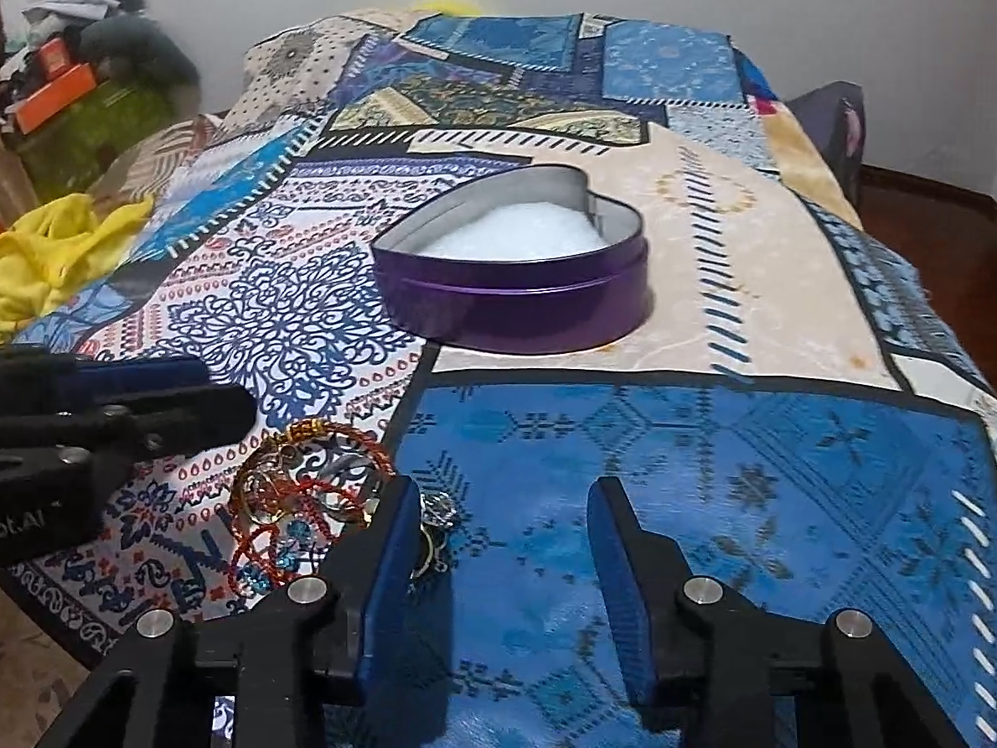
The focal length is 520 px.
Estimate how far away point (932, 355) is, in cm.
15.3
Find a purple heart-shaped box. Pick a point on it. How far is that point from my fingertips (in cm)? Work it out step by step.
Where the fingertips would meet: at (500, 508), depth ~ 12.9 cm
Purple heart-shaped box: at (557, 304), depth ~ 16.5 cm
Forward = object depth - fingertip depth = 16.5 - 12.9 = 3.6 cm
Right of the fingertips ~ 1.9 cm
Down from the fingertips ~ -5.6 cm
Distance = sqrt(forward**2 + right**2 + down**2) = sqrt(3.6**2 + 1.9**2 + (-5.6)**2) = 6.9 cm
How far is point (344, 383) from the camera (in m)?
0.186
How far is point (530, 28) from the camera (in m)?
0.736
